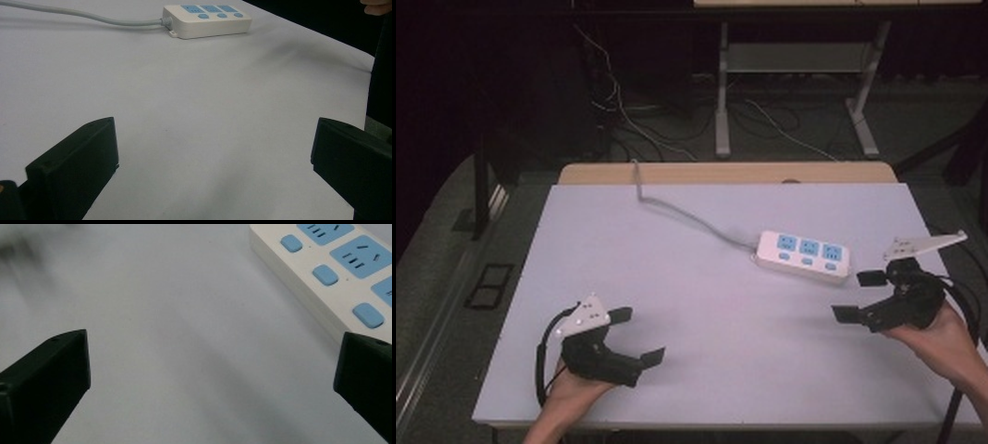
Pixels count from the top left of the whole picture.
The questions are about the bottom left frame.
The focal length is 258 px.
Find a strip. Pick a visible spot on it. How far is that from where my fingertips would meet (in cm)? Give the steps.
Where the fingertips would meet: pixel (205, 333), depth ≈ 11.2 cm
Strip: pixel (347, 275), depth ≈ 19.0 cm
Ahead = object depth - fingertip depth = 19.0 - 11.2 = 7.8 cm
Right of the fingertips ≈ 11.2 cm
Down from the fingertips ≈ -3.9 cm
Total distance = sqrt(ahead^2 + right^2 + down^2) = sqrt(7.8^2 + 11.2^2 + (-3.9)^2) = 14.2 cm
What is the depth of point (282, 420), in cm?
17.8
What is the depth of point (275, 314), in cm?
21.9
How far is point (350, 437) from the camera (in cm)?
16.3
